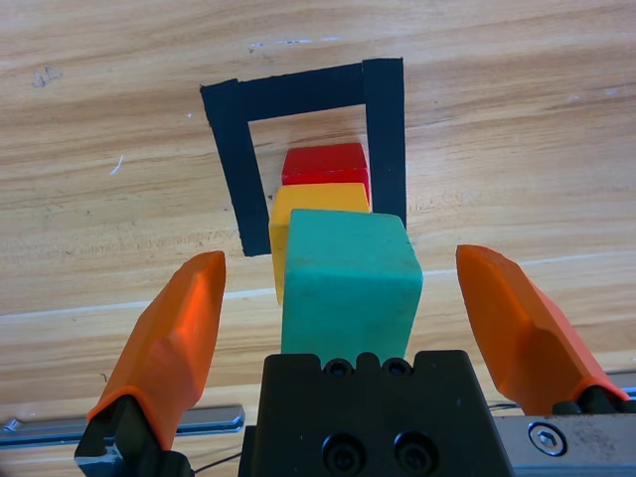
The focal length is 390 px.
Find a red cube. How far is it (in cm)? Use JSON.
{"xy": [339, 163], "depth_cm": 18.6}
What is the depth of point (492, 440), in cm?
6.3
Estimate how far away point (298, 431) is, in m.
0.065
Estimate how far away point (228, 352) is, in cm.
29.2
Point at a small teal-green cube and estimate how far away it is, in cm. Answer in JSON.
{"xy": [354, 278], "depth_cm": 11.0}
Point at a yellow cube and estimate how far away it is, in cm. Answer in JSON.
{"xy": [345, 196], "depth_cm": 16.7}
